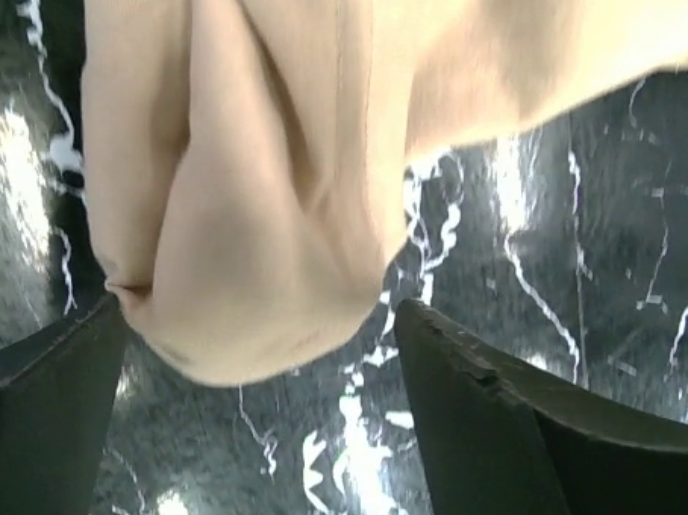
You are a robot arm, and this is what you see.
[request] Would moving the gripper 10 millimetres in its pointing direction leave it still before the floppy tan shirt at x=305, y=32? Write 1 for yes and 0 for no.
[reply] 1
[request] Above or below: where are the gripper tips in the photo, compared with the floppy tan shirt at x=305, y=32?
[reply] below
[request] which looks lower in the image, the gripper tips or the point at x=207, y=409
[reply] the point at x=207, y=409
